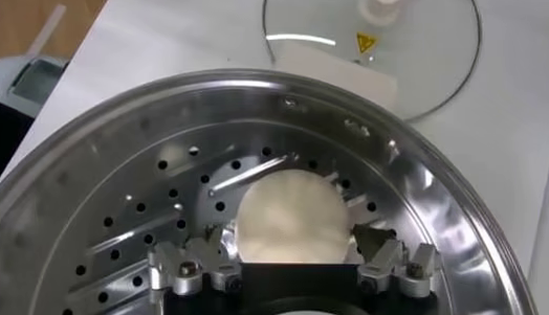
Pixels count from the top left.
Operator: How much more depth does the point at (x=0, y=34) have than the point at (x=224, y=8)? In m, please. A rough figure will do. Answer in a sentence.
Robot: The point at (x=0, y=34) is 0.79 m farther back.
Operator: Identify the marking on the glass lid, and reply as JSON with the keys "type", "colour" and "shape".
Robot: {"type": "sticker", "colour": "yellow", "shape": "triangle"}
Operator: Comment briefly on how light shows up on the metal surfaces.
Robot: Bright, shiny reflections
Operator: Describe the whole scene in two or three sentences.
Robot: A shiny round metal steamer with holes in its base sits on a white surface, with a pale, rounded item inside it. A gripper with metal linkages and a black body reaches in from the bottom of the view. Behind the steamer lies a clear glass lid with a small yellow sticker.
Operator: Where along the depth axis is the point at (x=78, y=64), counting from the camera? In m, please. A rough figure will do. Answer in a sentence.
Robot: I'd estimate 0.43 m.
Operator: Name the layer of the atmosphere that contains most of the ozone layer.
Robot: The stratosphere
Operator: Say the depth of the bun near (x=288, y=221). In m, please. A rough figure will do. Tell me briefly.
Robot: Estimated at 0.21 m.
